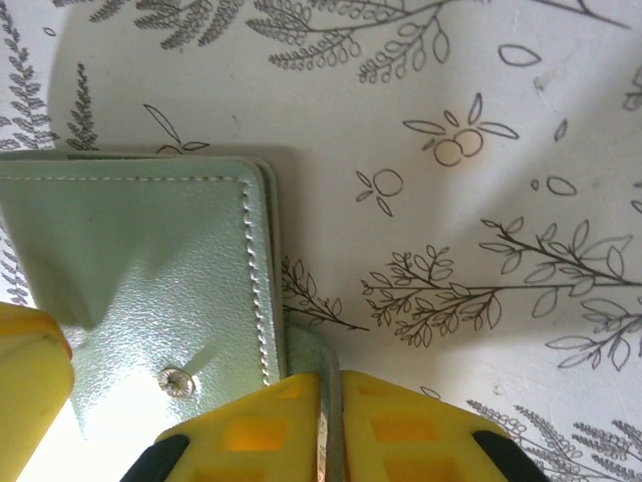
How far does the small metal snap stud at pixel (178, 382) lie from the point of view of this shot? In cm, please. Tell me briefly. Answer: 9.7 cm.
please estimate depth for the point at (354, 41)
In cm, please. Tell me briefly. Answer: Estimated at 7.1 cm.
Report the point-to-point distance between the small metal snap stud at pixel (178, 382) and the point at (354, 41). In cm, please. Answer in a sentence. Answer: It comes to 8.7 cm.
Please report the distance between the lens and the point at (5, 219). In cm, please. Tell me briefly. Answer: Roughly 9.3 cm from the viewpoint.
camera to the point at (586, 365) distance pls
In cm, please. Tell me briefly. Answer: About 8.0 cm from the camera.
